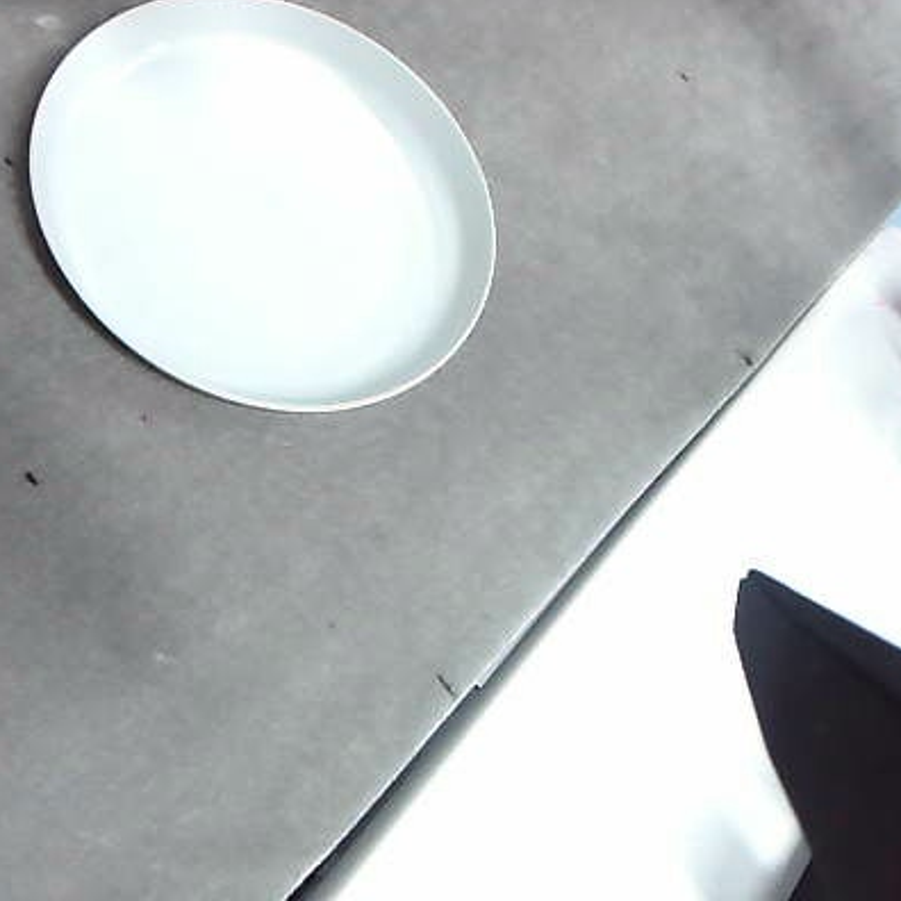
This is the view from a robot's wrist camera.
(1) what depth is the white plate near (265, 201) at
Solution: The white plate near (265, 201) sits about 42 cm away.
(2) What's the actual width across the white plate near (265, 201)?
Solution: Probably around 19 cm.
